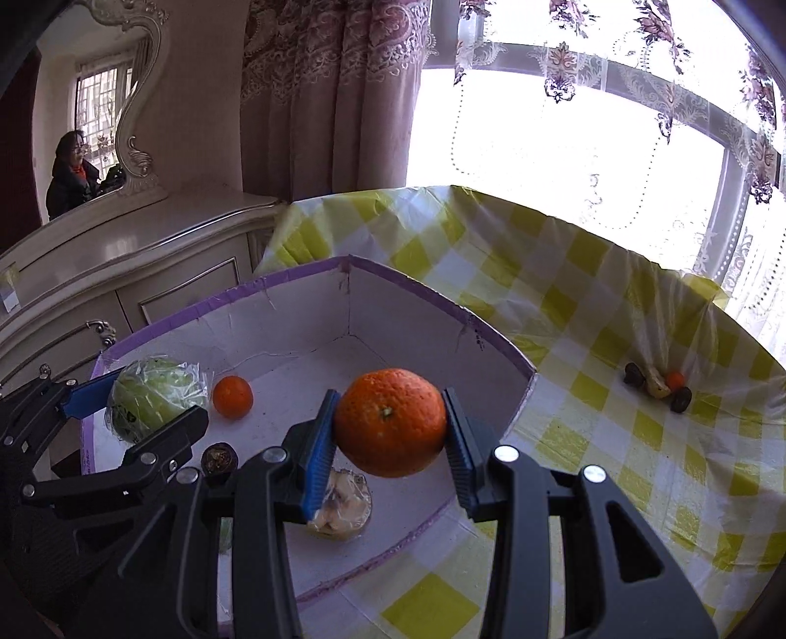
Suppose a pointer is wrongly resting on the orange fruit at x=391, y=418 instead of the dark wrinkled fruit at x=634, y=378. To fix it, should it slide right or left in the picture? right
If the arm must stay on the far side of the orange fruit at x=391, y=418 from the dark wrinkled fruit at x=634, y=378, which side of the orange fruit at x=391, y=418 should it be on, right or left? left
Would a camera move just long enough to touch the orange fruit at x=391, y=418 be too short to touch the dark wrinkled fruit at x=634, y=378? yes
